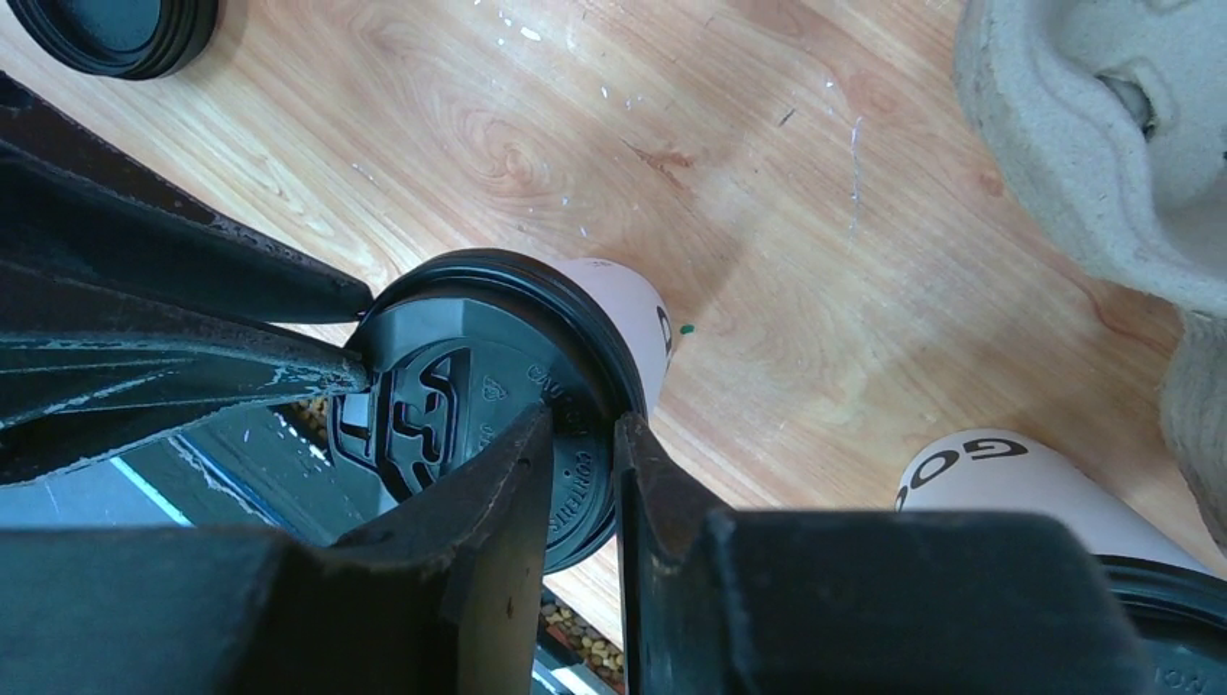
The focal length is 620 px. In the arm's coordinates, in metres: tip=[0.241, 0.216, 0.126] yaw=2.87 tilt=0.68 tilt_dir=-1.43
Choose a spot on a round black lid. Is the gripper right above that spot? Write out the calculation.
Round black lid: at (1174, 600)
Going straight down, the gripper lands at: (582, 419)
Offset right in the picture ≈ 0.121 m
Offset up in the picture ≈ -0.023 m
Picture right, in the arm's axes = (cos(yaw), sin(yaw)) = (cos(2.87), sin(2.87)) = (-0.963, 0.268)
Picture up, in the arm's axes = (-sin(yaw), cos(yaw)) = (-0.268, -0.963)
Move = offset right × picture right + offset up × picture up = 0.121 × (-0.963, 0.268) + (-0.023) × (-0.268, -0.963) = (-0.110, 0.055) m
Target = tip + move = (0.241, 0.216) + (-0.110, 0.055) = (0.131, 0.271) m
Length of the move = √((-0.110)² + 0.055²) = 0.123 m
Lined up (within 0.02 m)? 0.123 ≥ 0.02, so no
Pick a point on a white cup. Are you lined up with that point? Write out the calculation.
White cup: at (986, 469)
Going straight down, the gripper lands at: (582, 419)
Offset right in the picture ≈ 0.105 m
Offset up in the picture ≈ -0.032 m
Picture right, in the arm's axes = (cos(yaw), sin(yaw)) = (cos(2.87), sin(2.87)) = (-0.963, 0.268)
Picture up, in the arm's axes = (-sin(yaw), cos(yaw)) = (-0.268, -0.963)
Move = offset right × picture right + offset up × picture up = 0.105 × (-0.963, 0.268) + (-0.032) × (-0.268, -0.963) = (-0.093, 0.059) m
Target = tip + move = (0.241, 0.216) + (-0.093, 0.059) = (0.148, 0.275) m
Length of the move = √((-0.093)² + 0.059²) = 0.110 m
Lined up (within 0.02 m)? 0.110 ≥ 0.02, so no
